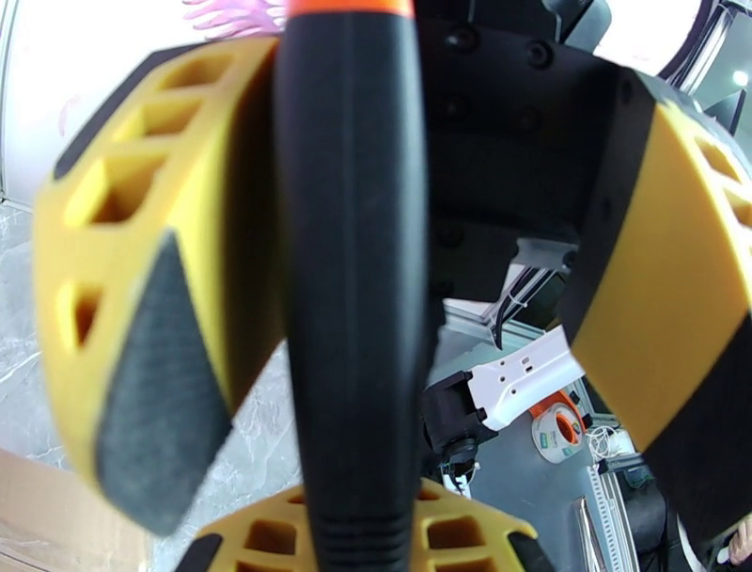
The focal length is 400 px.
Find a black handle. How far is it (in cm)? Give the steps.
Pixel: (352, 281)
Endpoints: (289, 288), (426, 282)
Size in the image = sqrt((426 - 289)^2 + (288 - 282)^2) = 137 px
Actual size ≈ 1.4 cm
Depth = focal length * actual size / size in the image = 400 * 1.4 / 137 = 4.1 cm
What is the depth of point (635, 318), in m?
0.051
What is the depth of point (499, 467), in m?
0.535
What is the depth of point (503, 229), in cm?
8.8
